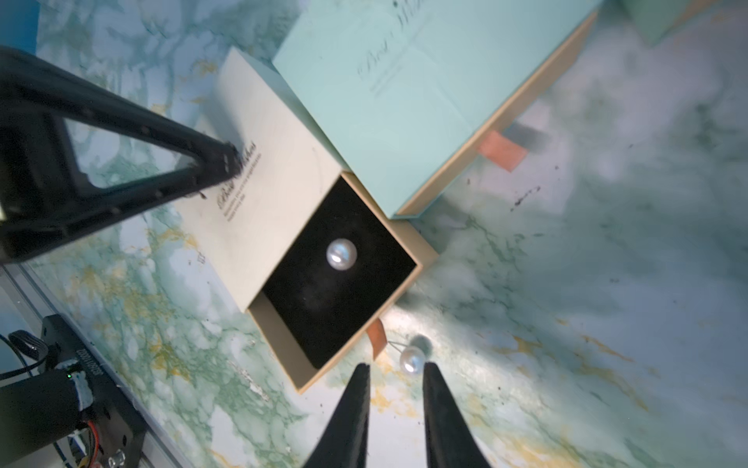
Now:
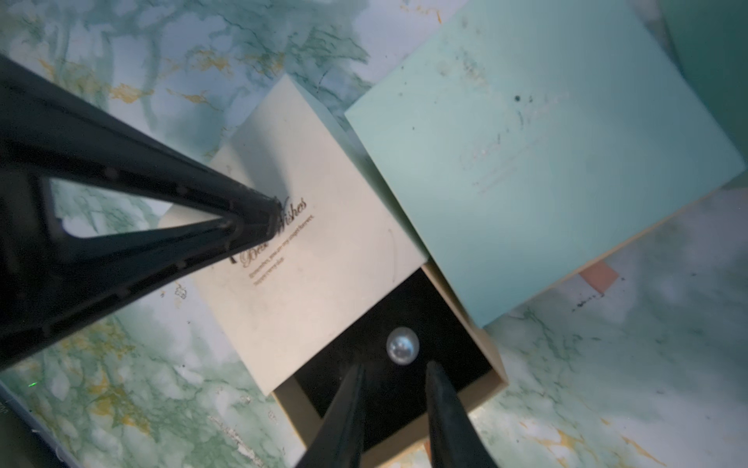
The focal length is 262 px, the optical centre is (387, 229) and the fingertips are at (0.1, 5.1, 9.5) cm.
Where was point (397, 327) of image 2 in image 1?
[336, 239]
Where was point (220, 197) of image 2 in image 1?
[177, 137]
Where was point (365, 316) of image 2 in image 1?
[306, 230]
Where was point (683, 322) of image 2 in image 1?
[628, 199]
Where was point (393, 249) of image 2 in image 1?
[317, 164]
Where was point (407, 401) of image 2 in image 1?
[356, 309]
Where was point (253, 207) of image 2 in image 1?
[208, 147]
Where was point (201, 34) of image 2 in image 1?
[198, 49]
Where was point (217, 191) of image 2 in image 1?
[174, 132]
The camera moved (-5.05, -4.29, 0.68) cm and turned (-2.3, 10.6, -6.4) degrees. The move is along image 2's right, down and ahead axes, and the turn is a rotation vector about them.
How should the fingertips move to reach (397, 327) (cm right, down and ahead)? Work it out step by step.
In image 1: (336, 239)
Lens distortion: small
Corrected for the turn = (336, 239) rotated by (2.3, -10.6, 6.4) degrees = (283, 220)
Disparity in x = 283 - 397 = -114 px
Pixels from centre = 283 - 387 = -104 px
Depth = (focal length * move right - pixels from centre * move ahead) / disparity = (262 * (-5.05) - (-104) * 0.68) / (-114) = (-1323.1 - (-70.72)) / (-114) = -1252.38 / (-114) = 11.0 cm
Right of the camera ~ 0.4 cm
Down from the camera ~ 3.8 cm
From the fingertips = (right, down, depth) - fingertips = (0.4, 3.8, 11.0) - (0.1, 5.1, 9.5) = (0.3, -1.3, 1.5) cm
Between the fingers? no
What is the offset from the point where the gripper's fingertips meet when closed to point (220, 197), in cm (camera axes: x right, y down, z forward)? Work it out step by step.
In image 1: (177, 137)
Lens distortion: small
Corrected for the turn = (177, 137) rotated by (2.3, -10.6, 6.4) degrees = (93, 75)
Disparity in x = 93 - 220 = -127 px
Pixels from centre = 93 - 387 = -294 px
Depth = (focal length * move right - pixels from centre * move ahead) / disparity = (262 * (-5.05) - (-294) * 0.68) / (-127) = (-1323.1 - (-199.92)) / (-127) = -1123.18 / (-127) = 8.8 cm
Right of the camera = (x - centre x) * depth / focal length = (220 - 387) * 8.8 / 262 = -5.6 cm
Down from the camera = (y - centre y) * depth / focal length = (197 - 229) * 8.8 / 262 = -1.1 cm
From the fingertips = (right, down, depth) - fingertips = (-5.6, -1.1, 8.8) - (0.1, 5.1, 9.5) = (-5.7, -6.2, -0.7) cm
Between the fingers? no
